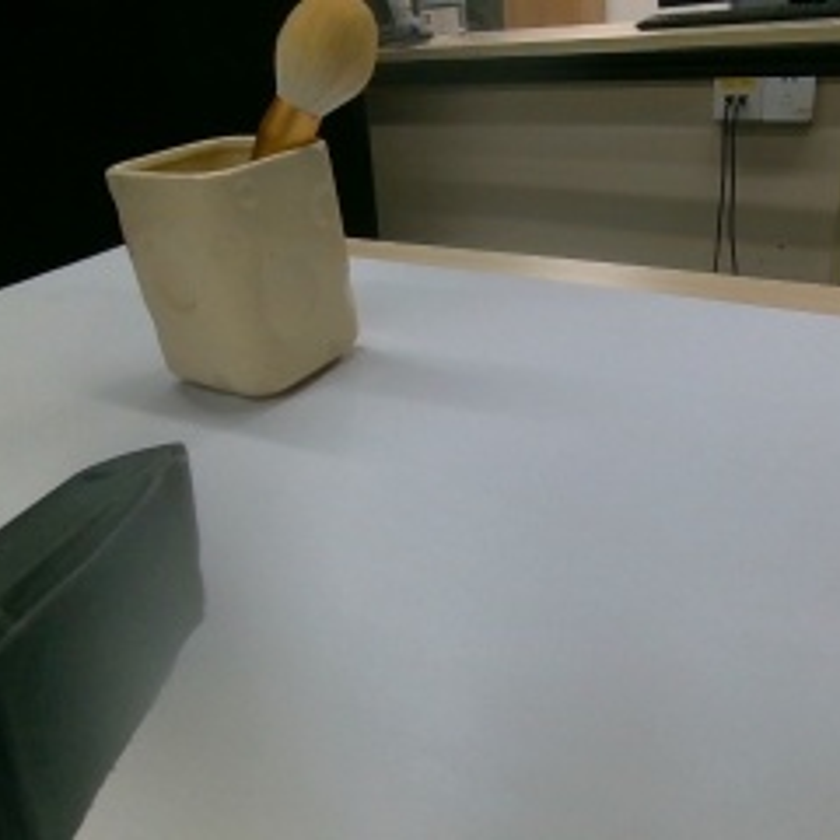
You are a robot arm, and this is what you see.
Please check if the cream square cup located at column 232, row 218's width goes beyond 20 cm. nope
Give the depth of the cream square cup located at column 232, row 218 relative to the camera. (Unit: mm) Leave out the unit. 321
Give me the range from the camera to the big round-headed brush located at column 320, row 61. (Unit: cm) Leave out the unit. 32.5
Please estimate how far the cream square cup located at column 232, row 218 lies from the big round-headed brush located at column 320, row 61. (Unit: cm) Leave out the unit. 7.8
